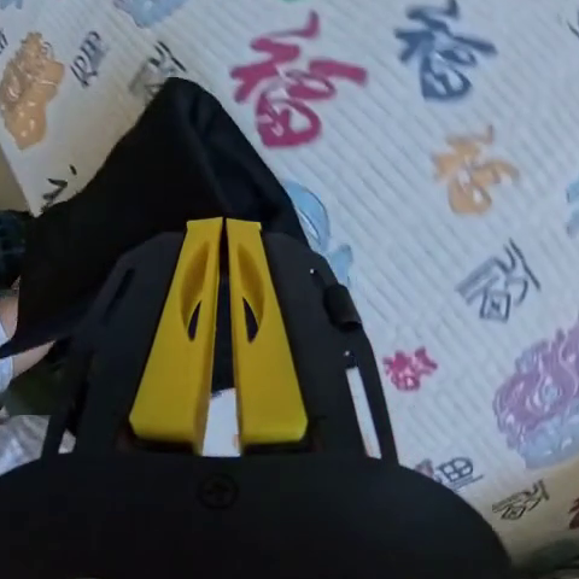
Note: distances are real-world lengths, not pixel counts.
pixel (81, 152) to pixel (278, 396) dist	408mm
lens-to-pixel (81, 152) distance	336mm
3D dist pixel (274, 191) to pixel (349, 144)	73mm
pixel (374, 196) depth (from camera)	261mm
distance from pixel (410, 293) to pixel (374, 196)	86mm
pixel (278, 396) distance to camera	70mm
